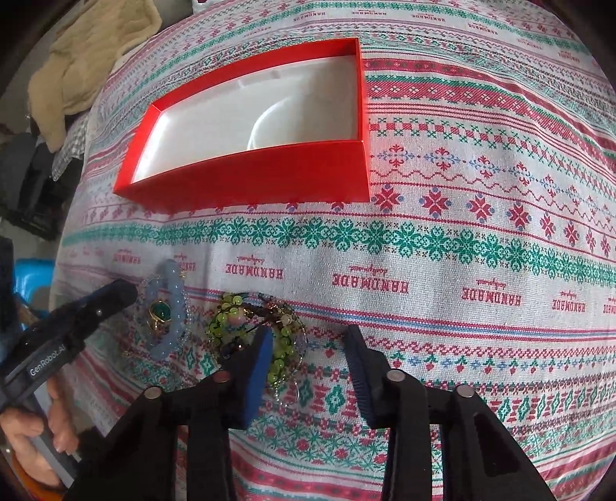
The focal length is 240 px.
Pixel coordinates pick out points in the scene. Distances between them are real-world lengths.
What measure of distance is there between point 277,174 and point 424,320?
4.12 inches

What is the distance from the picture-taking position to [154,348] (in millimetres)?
159

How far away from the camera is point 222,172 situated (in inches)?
4.20

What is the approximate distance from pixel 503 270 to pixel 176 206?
8.89 inches

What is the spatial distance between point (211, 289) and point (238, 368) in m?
0.082

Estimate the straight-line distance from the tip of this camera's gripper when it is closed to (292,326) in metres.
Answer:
0.012

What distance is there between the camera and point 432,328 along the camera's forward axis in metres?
0.110

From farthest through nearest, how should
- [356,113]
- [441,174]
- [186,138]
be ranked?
[186,138] > [441,174] > [356,113]

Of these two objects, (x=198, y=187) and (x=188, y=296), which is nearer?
(x=198, y=187)

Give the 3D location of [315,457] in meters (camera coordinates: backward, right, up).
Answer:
(-0.104, 0.004, -0.106)

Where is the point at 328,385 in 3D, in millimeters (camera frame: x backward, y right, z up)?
(-118, 11, -63)

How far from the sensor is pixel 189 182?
0.119 m

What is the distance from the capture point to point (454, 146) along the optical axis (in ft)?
0.376

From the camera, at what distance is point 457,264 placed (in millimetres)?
109

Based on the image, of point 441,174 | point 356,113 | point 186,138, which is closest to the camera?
point 356,113

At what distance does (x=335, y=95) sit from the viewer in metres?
0.103

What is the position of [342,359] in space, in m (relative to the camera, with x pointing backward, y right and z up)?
(-0.123, 0.018, -0.048)

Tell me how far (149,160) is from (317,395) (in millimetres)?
210

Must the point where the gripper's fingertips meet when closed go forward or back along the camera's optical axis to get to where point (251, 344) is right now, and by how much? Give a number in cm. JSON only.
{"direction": "back", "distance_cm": 3.2}

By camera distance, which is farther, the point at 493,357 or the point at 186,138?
the point at 186,138

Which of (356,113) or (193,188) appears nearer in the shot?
(356,113)

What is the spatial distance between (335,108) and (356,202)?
0.183ft

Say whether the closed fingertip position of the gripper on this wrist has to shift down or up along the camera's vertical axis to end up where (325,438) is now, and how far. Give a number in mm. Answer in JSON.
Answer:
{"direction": "down", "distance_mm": 57}

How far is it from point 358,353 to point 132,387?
20.7 centimetres

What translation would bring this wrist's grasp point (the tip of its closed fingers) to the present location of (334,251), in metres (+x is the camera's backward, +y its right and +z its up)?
(-0.001, 0.013, 0.047)

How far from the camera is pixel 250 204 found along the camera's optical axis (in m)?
0.149

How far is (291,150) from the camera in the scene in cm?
8.7
